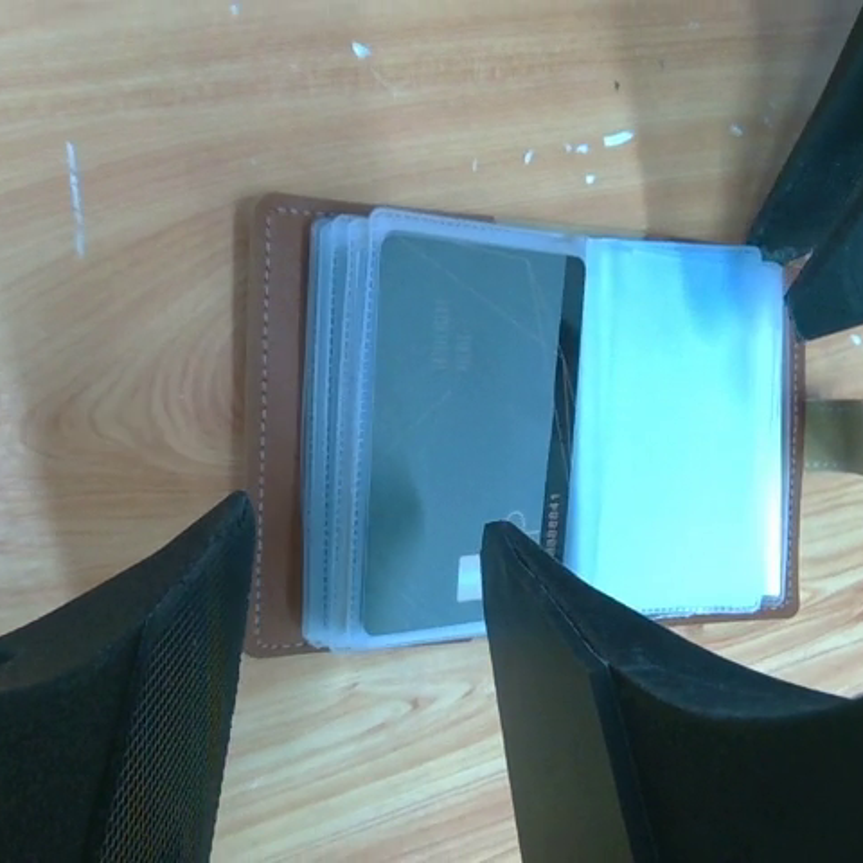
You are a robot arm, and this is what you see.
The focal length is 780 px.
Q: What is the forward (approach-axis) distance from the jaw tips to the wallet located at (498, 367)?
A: ~1.7 in.
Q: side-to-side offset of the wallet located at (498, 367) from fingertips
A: Right: 1.1 in.
